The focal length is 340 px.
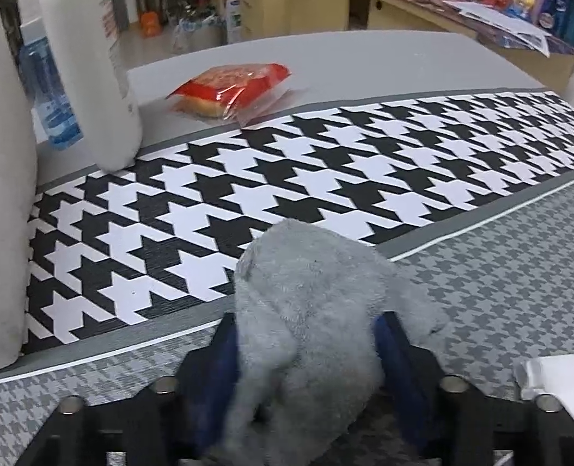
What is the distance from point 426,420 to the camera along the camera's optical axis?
6.5 cm

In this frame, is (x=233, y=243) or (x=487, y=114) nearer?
(x=233, y=243)

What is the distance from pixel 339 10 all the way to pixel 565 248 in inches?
34.59

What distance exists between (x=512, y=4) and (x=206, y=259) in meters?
1.112

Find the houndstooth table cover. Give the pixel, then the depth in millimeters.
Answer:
(360, 182), 181 millimeters

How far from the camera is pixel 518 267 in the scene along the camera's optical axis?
0.144 m

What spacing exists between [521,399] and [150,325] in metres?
0.161

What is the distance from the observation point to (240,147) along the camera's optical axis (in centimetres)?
20.2

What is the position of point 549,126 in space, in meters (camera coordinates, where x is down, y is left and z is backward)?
(-0.105, -0.252, -0.239)

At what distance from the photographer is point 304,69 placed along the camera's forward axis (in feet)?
0.900

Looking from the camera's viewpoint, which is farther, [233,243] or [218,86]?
[218,86]

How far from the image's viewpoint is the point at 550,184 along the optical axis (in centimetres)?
18.5

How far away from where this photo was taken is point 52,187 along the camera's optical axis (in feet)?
0.614

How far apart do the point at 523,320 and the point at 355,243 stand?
91 mm

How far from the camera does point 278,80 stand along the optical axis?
22.0cm

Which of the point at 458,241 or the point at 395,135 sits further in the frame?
the point at 395,135

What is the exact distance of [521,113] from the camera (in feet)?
0.817

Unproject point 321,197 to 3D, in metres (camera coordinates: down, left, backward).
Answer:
(-0.019, -0.018, -0.174)
